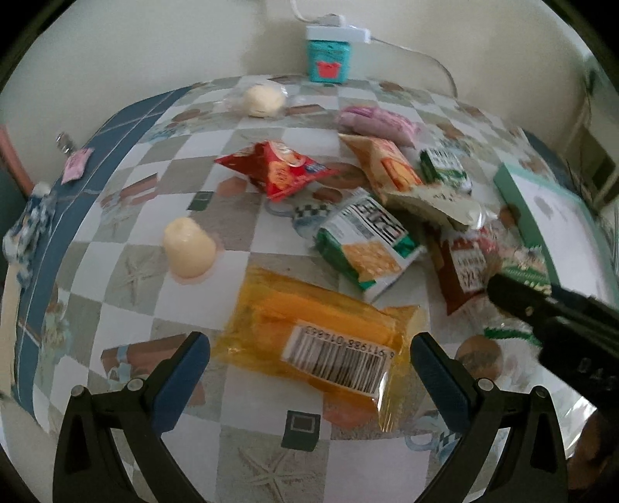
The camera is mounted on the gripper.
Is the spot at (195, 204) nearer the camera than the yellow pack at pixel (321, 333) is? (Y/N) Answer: N.
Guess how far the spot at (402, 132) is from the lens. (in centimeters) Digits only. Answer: 21.5
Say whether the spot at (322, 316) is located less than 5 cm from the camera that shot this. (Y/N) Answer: N.
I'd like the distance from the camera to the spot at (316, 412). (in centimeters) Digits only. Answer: 12.2
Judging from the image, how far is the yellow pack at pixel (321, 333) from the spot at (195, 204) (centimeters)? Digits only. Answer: 17.2
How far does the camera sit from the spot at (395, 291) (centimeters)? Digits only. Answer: 16.0
